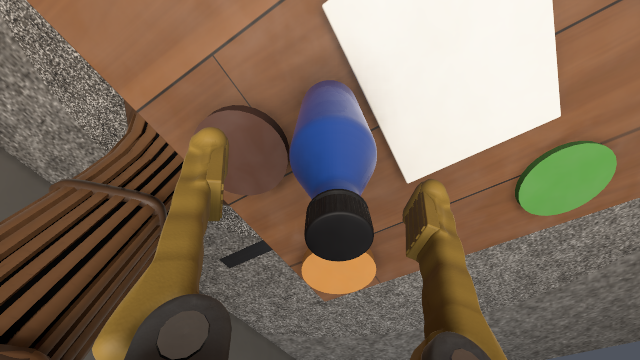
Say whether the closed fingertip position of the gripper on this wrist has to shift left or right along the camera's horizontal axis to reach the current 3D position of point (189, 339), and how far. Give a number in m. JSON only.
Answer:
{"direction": "left", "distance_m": 0.027}

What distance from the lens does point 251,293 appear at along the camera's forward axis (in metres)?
1.76

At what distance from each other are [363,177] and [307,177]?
0.095ft

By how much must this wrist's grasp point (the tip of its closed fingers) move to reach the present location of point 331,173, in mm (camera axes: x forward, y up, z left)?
(-19, 1, -4)

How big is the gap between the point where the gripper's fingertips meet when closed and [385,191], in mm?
186

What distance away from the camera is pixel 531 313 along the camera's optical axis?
1.87m

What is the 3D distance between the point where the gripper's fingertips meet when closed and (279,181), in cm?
14.8

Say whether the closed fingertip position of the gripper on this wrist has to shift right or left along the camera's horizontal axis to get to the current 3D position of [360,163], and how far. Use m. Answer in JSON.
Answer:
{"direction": "right", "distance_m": 0.019}

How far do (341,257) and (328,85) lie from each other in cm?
15.6

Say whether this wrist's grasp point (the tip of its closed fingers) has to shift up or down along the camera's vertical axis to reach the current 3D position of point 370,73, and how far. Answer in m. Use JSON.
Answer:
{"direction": "up", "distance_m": 0.095}

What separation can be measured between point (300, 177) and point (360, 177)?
1.34 inches

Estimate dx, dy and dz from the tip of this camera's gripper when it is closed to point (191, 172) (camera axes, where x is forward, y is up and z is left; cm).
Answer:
(-4.0, 0.1, 5.2)

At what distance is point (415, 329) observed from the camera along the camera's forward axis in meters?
2.01

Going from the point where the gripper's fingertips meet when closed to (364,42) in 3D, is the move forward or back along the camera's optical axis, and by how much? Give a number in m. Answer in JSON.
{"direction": "forward", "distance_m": 0.075}

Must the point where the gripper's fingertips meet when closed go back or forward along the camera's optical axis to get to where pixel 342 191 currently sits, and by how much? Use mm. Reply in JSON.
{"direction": "back", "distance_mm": 34}

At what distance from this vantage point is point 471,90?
0.23m

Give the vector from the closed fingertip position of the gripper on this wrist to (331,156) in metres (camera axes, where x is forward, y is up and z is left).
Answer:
(-0.013, 0.010, -0.004)

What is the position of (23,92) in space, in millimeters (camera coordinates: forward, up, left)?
(1025, 365, 1237)

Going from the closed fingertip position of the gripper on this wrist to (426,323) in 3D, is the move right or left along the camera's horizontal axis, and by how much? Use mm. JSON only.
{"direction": "right", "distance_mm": 34}

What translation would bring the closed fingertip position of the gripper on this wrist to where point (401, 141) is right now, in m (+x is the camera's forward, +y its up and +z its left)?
(0.124, 0.038, -0.084)
